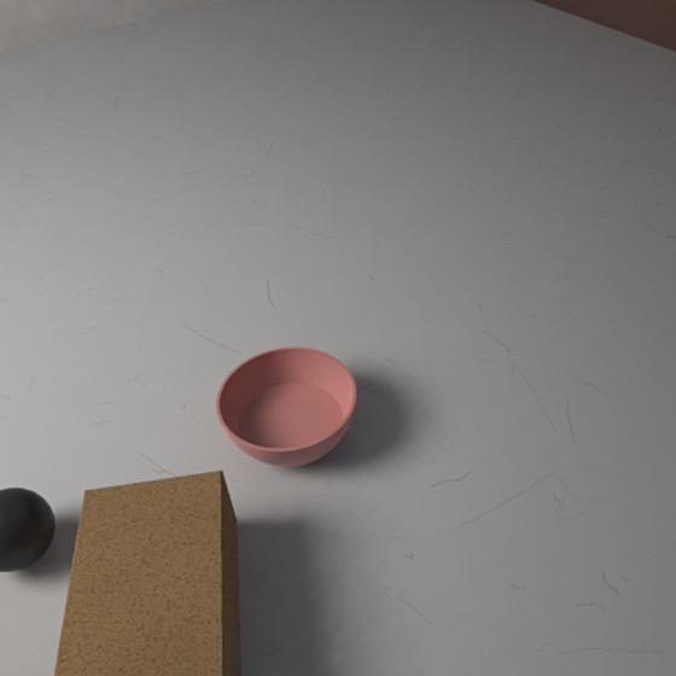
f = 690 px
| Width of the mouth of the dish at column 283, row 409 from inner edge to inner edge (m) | 0.074 |
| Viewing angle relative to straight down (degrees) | 47 |
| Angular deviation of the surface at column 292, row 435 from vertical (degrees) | 90 |
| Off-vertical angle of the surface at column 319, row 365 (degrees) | 15 |
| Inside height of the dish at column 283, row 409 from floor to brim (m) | 0.022 |
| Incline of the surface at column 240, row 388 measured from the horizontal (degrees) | 71 |
